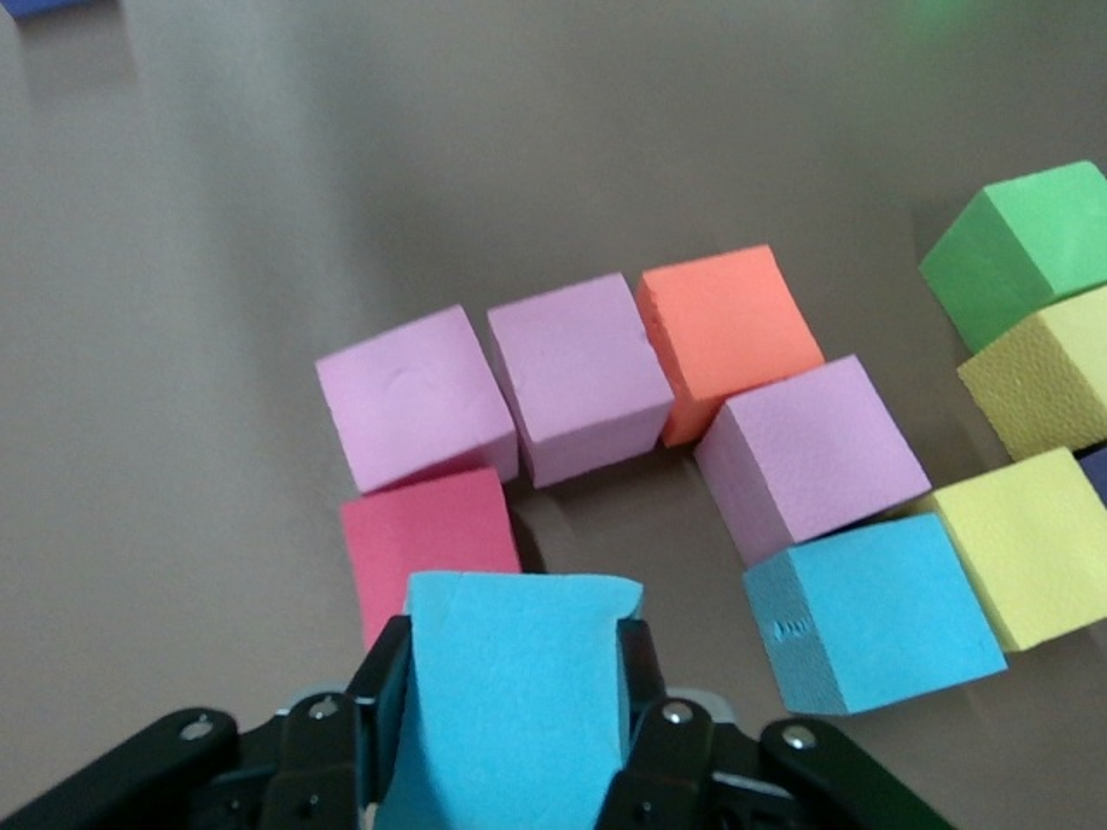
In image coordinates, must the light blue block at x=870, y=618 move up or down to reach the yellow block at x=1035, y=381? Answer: Up.
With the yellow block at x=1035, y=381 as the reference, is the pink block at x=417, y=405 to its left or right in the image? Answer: Left.
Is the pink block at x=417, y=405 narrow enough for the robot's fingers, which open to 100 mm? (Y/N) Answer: Y.
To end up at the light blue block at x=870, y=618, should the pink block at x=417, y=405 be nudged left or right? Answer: Right.
